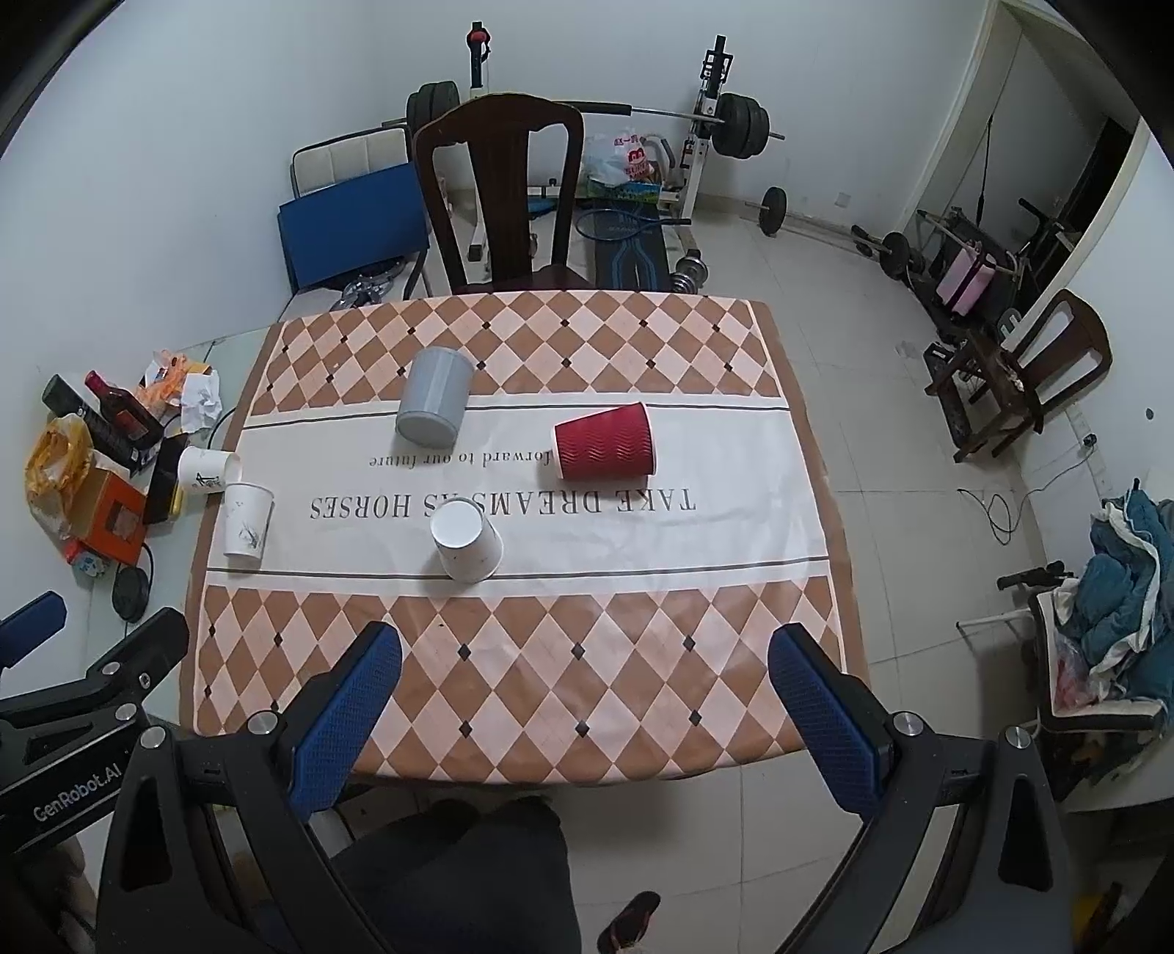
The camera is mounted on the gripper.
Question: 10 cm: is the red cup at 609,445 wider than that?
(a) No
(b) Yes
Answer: a

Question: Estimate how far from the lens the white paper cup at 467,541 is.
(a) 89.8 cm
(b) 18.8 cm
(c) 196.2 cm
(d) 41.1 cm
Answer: d

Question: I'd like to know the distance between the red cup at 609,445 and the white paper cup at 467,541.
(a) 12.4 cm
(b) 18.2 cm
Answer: b

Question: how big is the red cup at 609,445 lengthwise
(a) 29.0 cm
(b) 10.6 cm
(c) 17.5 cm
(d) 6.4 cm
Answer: b

